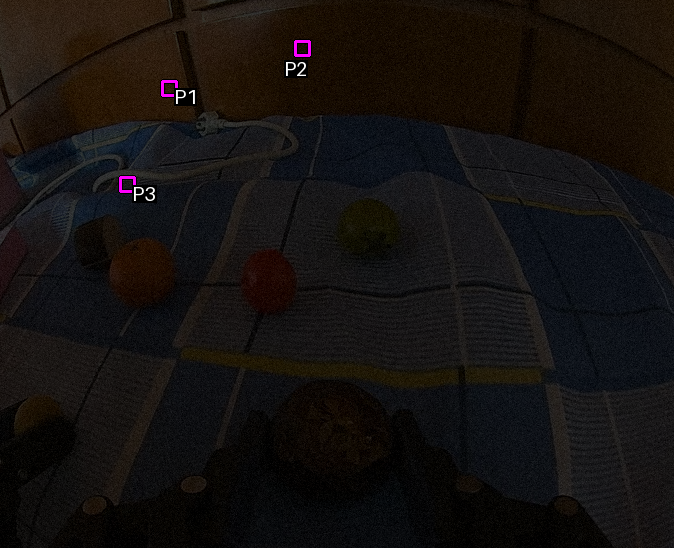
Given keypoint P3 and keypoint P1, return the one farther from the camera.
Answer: That's keypoint P1.
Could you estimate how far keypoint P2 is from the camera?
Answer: Roughly 0.318 m.
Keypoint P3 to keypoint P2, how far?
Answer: That's roughly 0.231 m.
